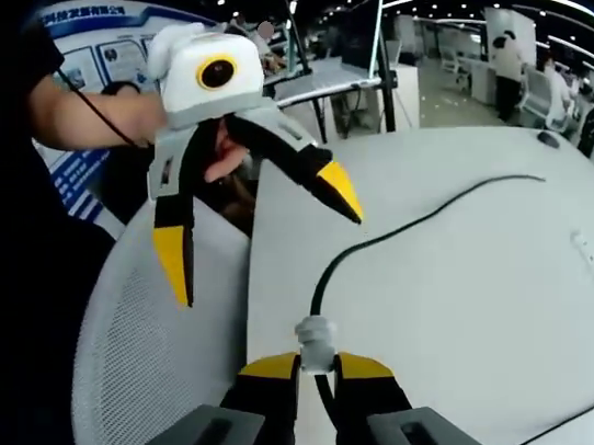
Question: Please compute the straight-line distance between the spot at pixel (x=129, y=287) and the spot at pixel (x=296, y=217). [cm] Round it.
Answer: ~28 cm.

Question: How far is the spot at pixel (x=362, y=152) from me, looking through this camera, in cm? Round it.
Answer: ~50 cm.

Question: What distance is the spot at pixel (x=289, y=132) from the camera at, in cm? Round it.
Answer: ~15 cm.

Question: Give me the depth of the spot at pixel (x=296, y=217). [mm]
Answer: ~389 mm.

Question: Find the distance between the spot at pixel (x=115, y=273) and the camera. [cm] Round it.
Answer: ~20 cm.

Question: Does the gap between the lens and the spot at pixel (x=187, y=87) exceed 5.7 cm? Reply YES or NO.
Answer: YES.

